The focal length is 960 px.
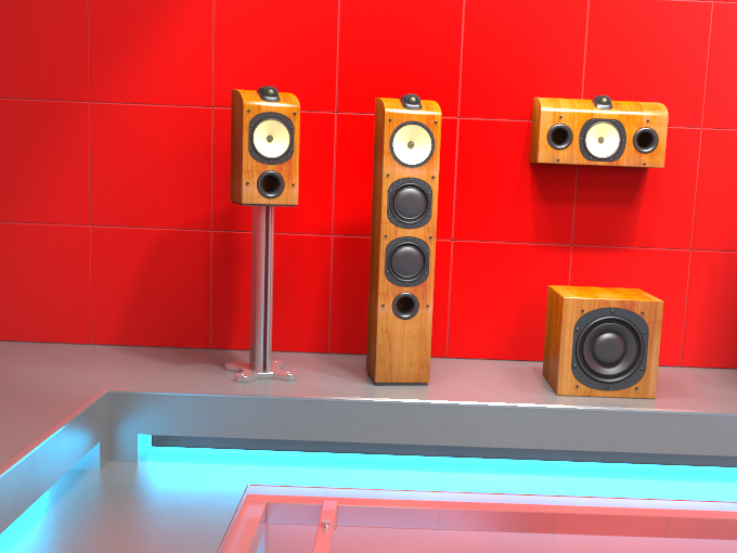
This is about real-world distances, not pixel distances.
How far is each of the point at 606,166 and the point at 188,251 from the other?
5.79 ft

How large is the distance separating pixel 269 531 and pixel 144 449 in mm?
2605

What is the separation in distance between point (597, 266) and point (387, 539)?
3.23 meters

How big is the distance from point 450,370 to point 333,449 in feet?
2.00

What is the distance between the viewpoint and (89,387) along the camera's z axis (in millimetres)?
3337

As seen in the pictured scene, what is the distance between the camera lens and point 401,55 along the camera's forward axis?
392 cm

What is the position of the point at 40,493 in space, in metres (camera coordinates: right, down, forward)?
(-0.91, 0.60, 2.68)

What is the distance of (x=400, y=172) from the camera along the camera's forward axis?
3.42m

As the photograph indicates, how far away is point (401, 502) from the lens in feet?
3.37

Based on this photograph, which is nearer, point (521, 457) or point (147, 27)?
point (521, 457)

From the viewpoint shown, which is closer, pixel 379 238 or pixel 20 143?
pixel 379 238

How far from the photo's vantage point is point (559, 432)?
327cm

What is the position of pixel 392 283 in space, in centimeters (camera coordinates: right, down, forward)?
(9, 3, 350)

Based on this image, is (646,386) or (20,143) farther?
(20,143)

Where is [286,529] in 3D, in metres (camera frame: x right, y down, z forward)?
(-0.08, 0.25, 0.94)

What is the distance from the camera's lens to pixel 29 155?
4.01 meters

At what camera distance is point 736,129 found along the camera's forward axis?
3918 mm

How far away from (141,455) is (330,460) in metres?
0.66

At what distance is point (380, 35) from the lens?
3913mm

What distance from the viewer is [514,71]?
3.92m

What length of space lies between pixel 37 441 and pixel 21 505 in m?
0.20
